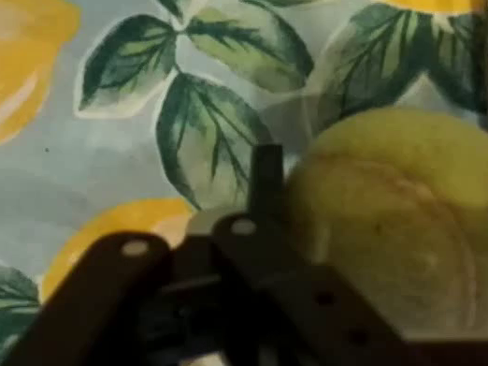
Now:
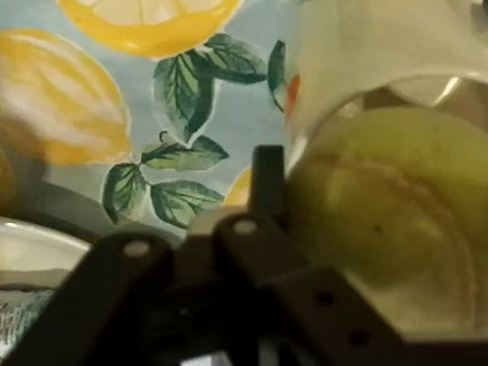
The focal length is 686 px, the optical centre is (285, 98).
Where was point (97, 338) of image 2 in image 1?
on the gripper
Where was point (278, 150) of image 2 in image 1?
moved
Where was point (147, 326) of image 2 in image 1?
on the gripper
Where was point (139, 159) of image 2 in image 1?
out of view
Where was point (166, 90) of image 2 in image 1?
out of view
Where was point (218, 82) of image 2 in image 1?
out of view
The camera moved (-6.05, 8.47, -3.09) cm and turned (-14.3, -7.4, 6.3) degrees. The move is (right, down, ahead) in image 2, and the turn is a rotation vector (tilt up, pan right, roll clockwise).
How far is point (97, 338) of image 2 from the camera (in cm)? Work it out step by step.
In image 1: it moves with the camera, so can't triangulate
Depth by eye ≈ 9.4 cm
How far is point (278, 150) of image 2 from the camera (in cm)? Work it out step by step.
In image 1: it moved, so can't triangulate
Depth by eye ≈ 15.7 cm
